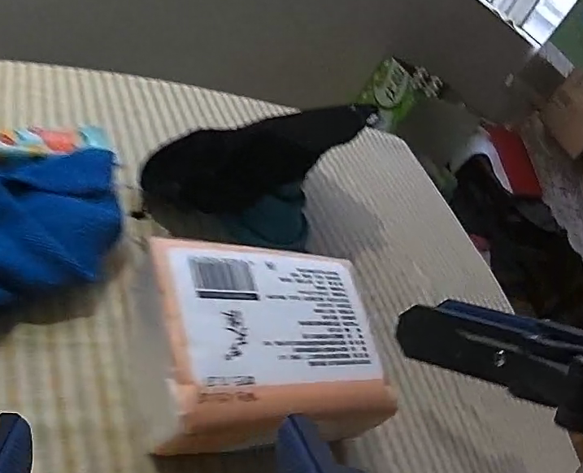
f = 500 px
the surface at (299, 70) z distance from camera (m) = 0.800
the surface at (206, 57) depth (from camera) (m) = 0.707
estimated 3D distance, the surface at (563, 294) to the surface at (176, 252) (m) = 1.221
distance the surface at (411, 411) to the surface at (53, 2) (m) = 0.603
